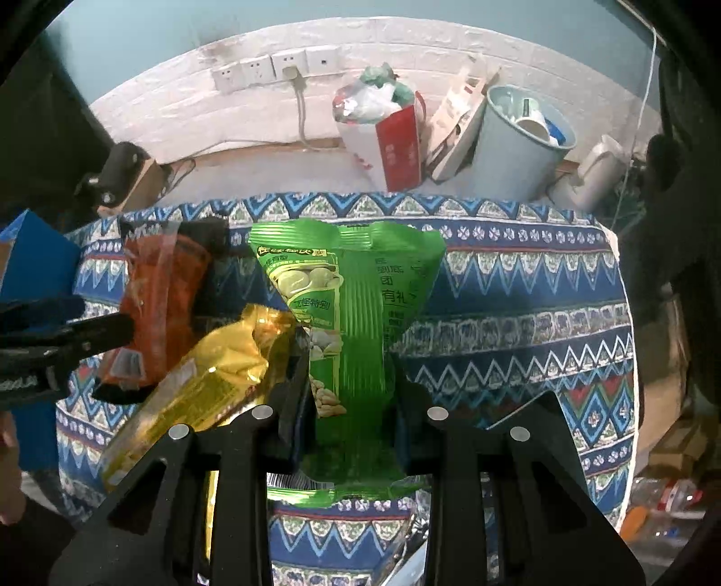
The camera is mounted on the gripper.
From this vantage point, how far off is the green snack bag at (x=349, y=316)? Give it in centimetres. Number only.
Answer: 8.5
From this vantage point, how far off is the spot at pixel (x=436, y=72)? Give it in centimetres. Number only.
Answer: 50.1
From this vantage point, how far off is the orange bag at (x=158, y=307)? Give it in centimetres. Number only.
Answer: 14.9
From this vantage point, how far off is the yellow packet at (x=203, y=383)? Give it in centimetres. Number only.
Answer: 13.1
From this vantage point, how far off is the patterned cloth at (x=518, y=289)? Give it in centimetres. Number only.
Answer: 19.7
